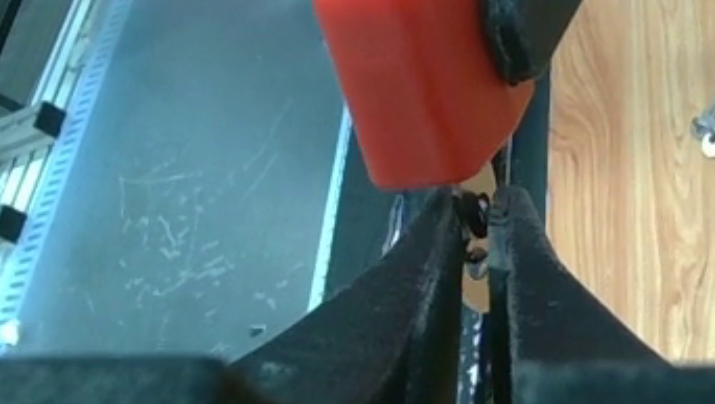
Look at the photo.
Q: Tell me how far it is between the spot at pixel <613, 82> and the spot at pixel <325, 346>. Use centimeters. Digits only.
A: 44.5
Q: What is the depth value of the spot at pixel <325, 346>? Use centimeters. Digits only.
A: 8.6
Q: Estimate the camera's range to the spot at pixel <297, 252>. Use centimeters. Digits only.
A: 61.3
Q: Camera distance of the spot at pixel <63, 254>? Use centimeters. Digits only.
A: 81.4
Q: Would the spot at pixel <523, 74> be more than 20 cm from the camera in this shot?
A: No
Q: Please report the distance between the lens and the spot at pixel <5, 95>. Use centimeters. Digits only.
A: 112.2
